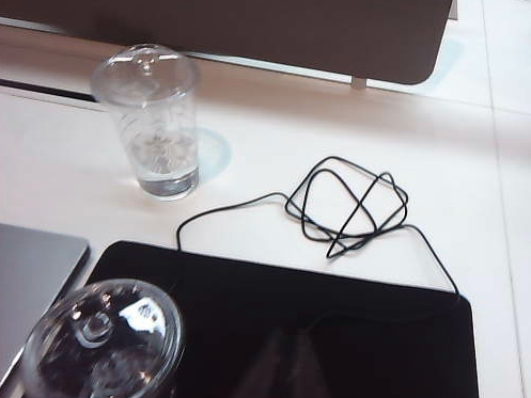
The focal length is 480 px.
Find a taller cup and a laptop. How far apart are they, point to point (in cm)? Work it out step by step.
Taller cup: at (146, 81), depth ≈ 45.1 cm
Laptop: at (35, 265), depth ≈ 44.4 cm
Gap in the image plane ≈ 19.5 cm
Depth gap = 45.1 − 44.4 = 0.7 cm
Total distance = √(gap in the image plane² + depth gap²) = √(19.5² + 0.7²) = 19.5 cm
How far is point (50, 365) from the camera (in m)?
0.294
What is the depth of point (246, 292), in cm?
45.8
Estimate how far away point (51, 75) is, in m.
0.681
